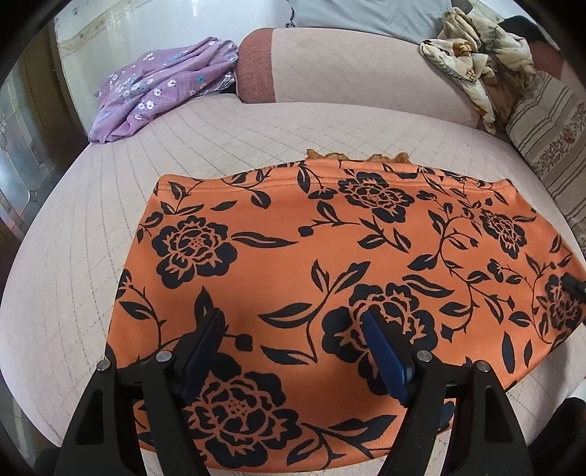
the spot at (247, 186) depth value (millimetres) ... 206
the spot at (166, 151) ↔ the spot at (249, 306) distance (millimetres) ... 313
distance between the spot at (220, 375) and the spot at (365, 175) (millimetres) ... 217
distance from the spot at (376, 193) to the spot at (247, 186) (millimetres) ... 123
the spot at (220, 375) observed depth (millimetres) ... 106
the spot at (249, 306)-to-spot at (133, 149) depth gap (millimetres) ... 194
